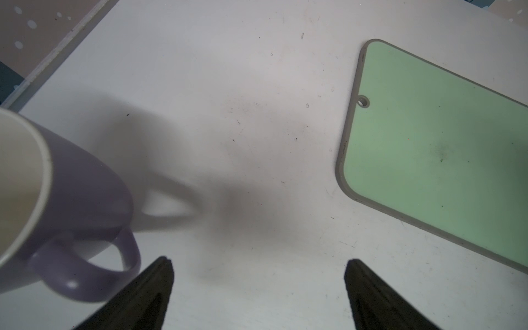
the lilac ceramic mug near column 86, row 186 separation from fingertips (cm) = 10.6
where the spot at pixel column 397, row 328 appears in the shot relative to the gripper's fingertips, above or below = below
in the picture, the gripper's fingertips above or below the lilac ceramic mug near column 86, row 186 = below
